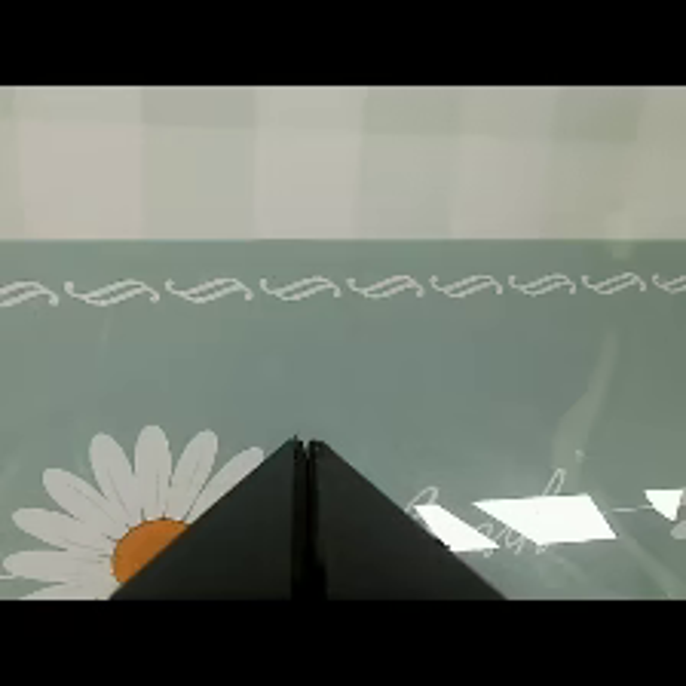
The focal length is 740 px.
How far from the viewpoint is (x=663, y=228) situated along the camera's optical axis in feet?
1.045

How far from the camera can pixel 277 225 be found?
27.5 centimetres

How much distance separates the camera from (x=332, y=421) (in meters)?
0.307

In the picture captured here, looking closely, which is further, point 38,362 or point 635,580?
point 635,580

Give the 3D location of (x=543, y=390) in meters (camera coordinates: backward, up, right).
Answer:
(-0.329, -0.016, 0.100)

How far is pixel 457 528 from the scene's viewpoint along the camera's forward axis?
0.341 m

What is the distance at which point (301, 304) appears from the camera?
288 mm

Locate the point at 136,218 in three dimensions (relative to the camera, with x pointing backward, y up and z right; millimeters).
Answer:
(-261, 48, -65)

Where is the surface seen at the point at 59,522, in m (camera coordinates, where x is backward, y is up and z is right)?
(-0.288, -0.066, -0.102)

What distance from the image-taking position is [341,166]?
0.274 metres

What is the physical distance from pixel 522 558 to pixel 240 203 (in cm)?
21.8

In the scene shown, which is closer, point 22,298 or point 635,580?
point 22,298

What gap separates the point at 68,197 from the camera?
25.3cm

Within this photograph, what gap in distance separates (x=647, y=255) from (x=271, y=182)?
0.559 feet

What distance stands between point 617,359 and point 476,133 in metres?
0.126

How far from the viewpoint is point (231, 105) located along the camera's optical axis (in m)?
0.257

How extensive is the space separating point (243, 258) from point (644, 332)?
0.613 ft

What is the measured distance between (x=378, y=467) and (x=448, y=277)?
3.43 inches

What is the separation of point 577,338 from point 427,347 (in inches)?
2.81

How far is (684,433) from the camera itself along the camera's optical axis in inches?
14.06
